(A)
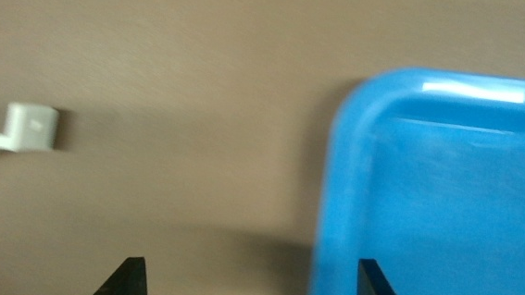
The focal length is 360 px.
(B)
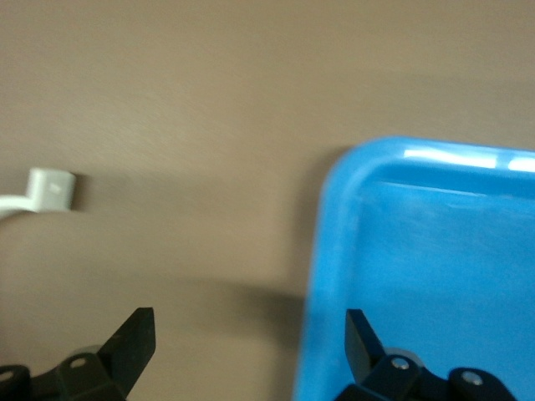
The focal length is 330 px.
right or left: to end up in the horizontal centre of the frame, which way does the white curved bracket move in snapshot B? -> right
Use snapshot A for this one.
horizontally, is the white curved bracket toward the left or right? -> left
